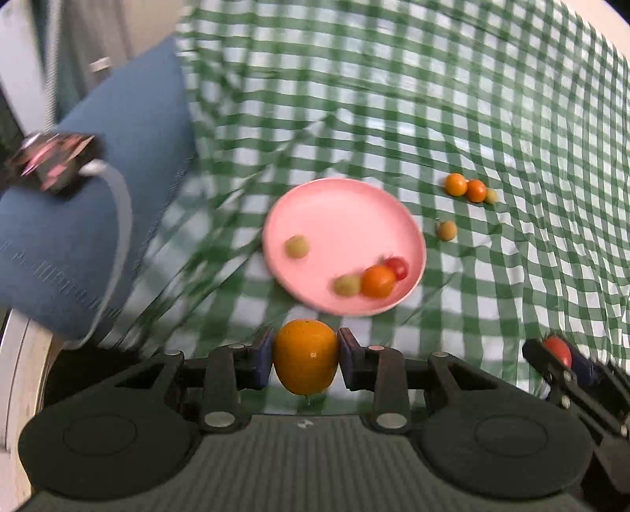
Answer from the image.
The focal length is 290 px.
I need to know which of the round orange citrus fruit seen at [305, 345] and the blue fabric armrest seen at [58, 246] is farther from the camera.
the blue fabric armrest
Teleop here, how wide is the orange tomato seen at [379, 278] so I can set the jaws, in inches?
1.5 inches
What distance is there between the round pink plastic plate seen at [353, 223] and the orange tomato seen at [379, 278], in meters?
0.100 meters
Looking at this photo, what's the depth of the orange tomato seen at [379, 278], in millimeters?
308 millimeters
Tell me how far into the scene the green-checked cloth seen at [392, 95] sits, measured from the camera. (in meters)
0.503 meters
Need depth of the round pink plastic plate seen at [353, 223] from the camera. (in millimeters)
378 millimeters
